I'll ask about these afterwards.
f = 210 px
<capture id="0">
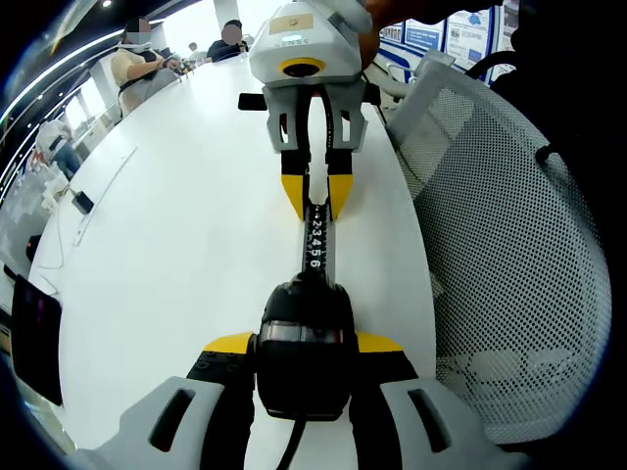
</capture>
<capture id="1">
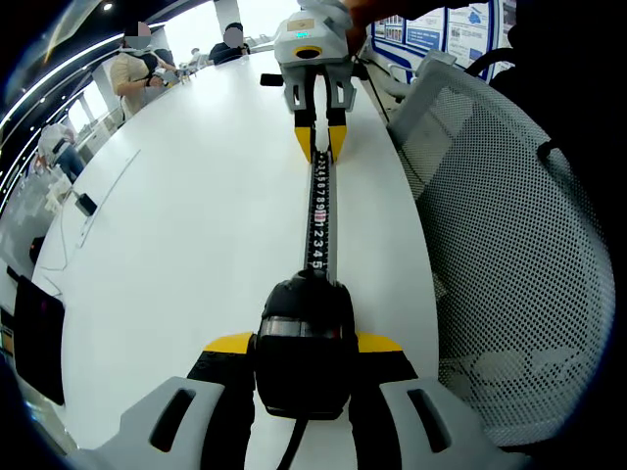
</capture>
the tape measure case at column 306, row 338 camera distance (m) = 0.076
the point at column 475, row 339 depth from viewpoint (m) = 0.129
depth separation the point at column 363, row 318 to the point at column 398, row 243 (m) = 0.034
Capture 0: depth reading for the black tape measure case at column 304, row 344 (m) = 0.079
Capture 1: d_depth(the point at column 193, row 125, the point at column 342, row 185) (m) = 0.148
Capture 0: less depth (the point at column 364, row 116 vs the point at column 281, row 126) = point at column 281, row 126
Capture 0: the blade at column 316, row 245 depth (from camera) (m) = 0.191
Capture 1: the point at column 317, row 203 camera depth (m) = 0.215
